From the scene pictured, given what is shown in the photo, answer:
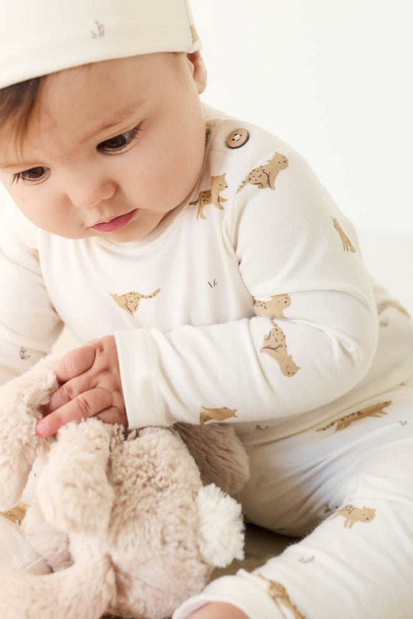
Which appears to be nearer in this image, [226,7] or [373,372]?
[373,372]

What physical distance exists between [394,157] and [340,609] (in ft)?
6.38

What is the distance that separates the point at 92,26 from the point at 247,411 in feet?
0.95

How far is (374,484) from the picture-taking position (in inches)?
28.9

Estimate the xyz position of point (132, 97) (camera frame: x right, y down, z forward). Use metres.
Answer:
(-0.05, -0.14, 0.71)

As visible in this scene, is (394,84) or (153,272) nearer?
(153,272)

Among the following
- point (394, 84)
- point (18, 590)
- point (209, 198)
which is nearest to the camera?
point (18, 590)

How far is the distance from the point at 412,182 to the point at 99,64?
6.10 feet

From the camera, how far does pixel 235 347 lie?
0.76m

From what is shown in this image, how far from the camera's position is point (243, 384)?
2.45 feet

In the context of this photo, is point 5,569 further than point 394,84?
No

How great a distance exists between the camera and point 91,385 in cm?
75

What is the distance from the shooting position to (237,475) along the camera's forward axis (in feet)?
2.64

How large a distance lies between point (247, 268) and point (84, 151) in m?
0.16

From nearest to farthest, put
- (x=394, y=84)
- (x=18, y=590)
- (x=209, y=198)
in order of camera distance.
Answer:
(x=18, y=590), (x=209, y=198), (x=394, y=84)

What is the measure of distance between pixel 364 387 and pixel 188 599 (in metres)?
0.25

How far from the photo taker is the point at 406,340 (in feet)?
2.90

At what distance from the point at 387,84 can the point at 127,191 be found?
72.6 inches

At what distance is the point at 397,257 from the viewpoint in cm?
217

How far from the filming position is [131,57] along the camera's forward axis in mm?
712

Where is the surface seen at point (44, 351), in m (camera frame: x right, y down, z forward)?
(-0.14, 0.04, 0.94)

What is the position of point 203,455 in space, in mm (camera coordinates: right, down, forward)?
(-2, 110, 798)

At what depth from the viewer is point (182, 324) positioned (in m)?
0.82
